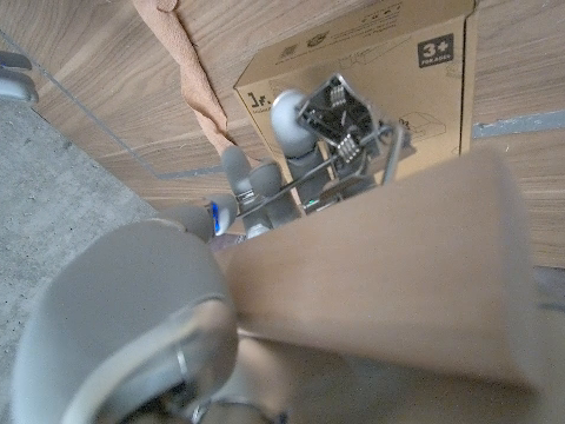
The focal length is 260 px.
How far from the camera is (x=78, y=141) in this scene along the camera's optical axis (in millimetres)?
704

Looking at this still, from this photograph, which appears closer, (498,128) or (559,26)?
(559,26)

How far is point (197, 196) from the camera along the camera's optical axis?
0.69m

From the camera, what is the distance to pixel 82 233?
0.74m

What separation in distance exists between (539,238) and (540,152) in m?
0.16

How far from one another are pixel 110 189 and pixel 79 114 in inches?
10.33

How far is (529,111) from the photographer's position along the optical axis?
0.840 ft

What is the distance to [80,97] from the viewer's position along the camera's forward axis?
1.725 feet

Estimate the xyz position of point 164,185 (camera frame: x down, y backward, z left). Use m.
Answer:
(-0.067, -0.721, 0.328)

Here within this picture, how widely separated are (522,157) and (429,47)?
7.80 inches

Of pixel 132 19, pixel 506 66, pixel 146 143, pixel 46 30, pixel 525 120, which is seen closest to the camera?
pixel 506 66

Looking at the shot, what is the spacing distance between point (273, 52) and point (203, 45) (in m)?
0.11

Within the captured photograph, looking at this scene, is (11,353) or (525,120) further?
(11,353)

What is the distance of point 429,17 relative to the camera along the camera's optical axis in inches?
7.29

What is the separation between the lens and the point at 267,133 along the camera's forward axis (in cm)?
30.9

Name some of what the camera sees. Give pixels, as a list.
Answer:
- board [401,277]
- box [365,87]

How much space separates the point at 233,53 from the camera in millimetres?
322

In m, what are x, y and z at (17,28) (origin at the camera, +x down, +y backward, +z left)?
(-0.279, -0.434, 0.441)
